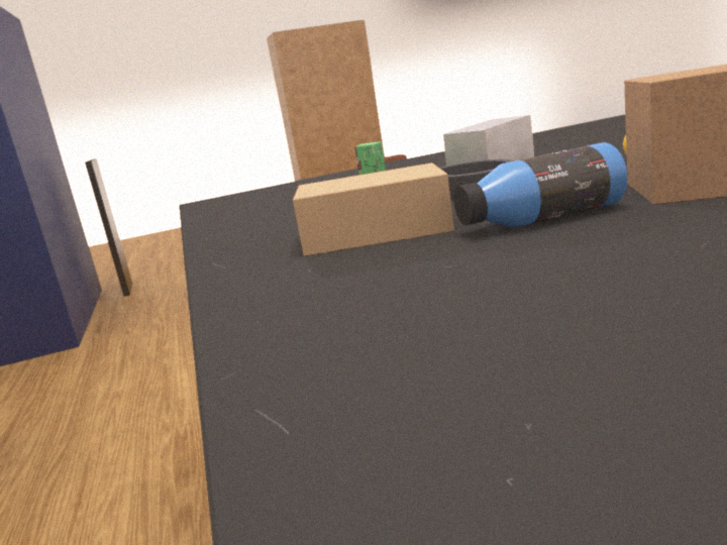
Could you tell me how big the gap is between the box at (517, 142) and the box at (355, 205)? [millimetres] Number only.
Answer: 167
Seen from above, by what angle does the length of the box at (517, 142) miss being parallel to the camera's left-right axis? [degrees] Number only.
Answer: 52
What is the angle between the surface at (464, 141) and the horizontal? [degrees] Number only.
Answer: 90
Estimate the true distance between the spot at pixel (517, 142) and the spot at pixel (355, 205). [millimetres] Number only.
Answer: 350
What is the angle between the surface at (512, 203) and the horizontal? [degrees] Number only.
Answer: 86
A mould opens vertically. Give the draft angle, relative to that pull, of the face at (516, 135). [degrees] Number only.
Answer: 0
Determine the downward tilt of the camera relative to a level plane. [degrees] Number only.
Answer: 17
